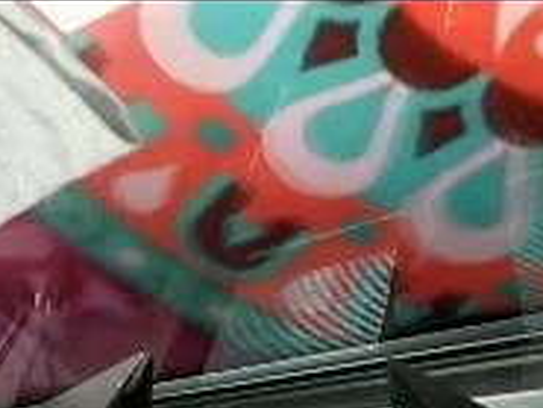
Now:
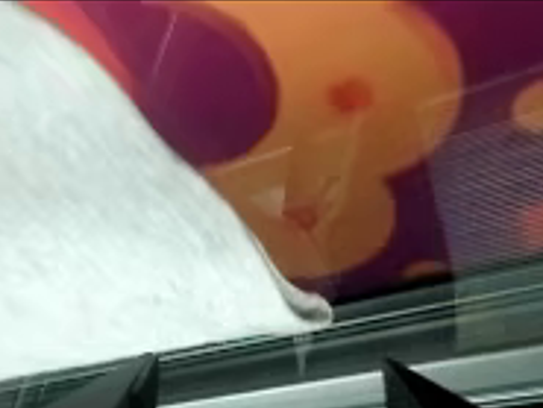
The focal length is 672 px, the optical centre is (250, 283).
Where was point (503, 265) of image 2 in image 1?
[517, 311]
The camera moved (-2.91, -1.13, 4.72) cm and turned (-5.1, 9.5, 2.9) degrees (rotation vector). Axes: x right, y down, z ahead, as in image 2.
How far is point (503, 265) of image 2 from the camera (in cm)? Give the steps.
In image 1: (517, 311)
Lens distortion: small
Corrected for the turn = (517, 311) rotated by (5.1, -9.5, -2.9) degrees = (395, 241)
Disparity in x = 395 - 503 = -108 px
Pixels from centre = 395 - 250 = 145 px
Depth = (focal length × move right - pixels from centre × move ahead) / disparity = (672 × (-2.91) - 145 × 4.72) / (-108) = (-1955.52 - 684.4) / (-108) = -2639.92 / (-108) = 24.4 cm
